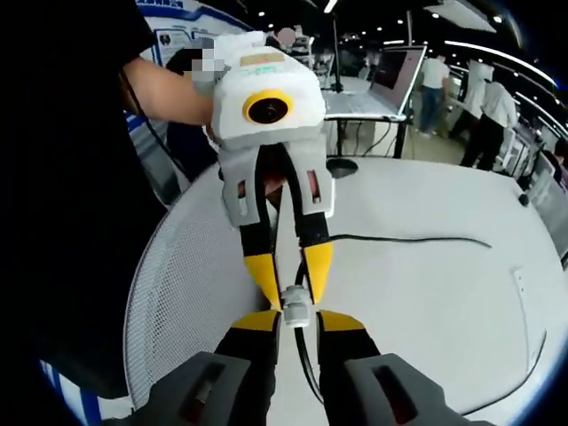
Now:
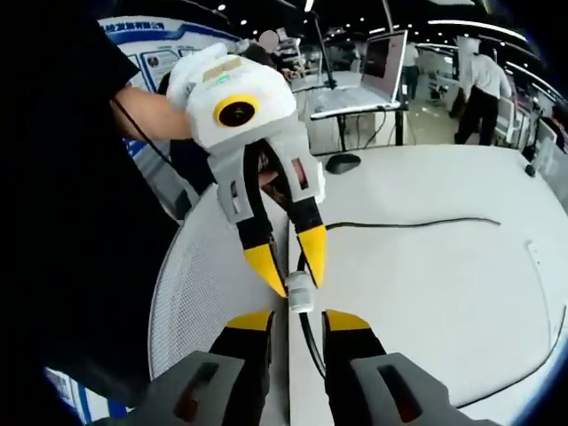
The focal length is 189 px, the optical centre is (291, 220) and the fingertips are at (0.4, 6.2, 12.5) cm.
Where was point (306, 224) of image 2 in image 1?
[313, 238]
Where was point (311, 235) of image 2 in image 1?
[317, 251]
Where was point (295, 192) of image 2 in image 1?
[306, 204]
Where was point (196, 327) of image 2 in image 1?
[174, 323]
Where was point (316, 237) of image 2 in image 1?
[321, 253]
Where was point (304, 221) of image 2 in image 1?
[312, 235]
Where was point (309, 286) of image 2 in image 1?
[307, 301]
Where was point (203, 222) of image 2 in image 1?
[191, 211]
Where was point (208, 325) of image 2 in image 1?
[186, 321]
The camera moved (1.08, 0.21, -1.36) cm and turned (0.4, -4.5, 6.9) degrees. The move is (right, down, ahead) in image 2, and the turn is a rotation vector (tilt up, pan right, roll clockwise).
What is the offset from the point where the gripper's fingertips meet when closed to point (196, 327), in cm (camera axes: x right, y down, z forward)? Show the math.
Same point in image 1: (174, 323)
Lens distortion: too large to triangulate
Estimated depth ≈ 18.8 cm
Right of the camera ≈ -12.0 cm
Down from the camera ≈ 13.5 cm
Offset = (right, down, depth) − fingertips = (-12.0, 13.5, 18.8) − (0.4, 6.2, 12.5) = (-12.4, 7.3, 6.3) cm
Between the fingers? no
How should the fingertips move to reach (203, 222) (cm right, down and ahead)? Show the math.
Same point in image 1: (191, 211)
Lens distortion: small
Without the rotation = (191, 211) rotated by (-0.4, 4.5, -6.9) degrees = (209, 223)
Disparity in x = 209 − 203 = 6 px, too small to triangulate
Estimated depth ≈ 26.7 cm
Right of the camera ≈ -13.5 cm
Down from the camera ≈ 0.2 cm
Offset = (right, down, depth) − fingertips = (-13.5, 0.2, 26.7) − (0.4, 6.2, 12.5) = (-13.9, -6.0, 14.2) cm
Between the fingers? no
